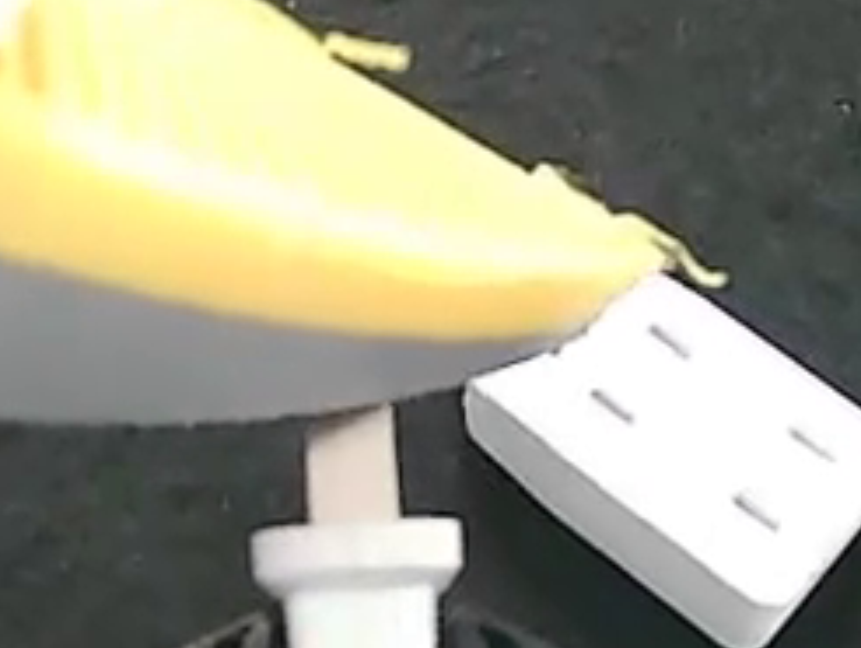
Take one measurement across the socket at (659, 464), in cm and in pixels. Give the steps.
Real size ≈ 3.2 cm
Edge pixels: (596, 545), (758, 338)
Size in pixels = √((758 - 596)² + (545 - 338)²) = 263 px
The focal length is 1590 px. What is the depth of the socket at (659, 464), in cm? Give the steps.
Distance = focal length × real size / size in pixels = 1590 × 3.2 / 263 = 19.3 cm
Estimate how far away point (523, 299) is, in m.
0.104
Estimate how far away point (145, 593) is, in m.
0.190
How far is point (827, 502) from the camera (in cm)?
18.5
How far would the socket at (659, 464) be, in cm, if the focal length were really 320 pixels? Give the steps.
Distance = focal length × real size / size in pixels = 320 × 3.2 / 263 = 3.9 cm
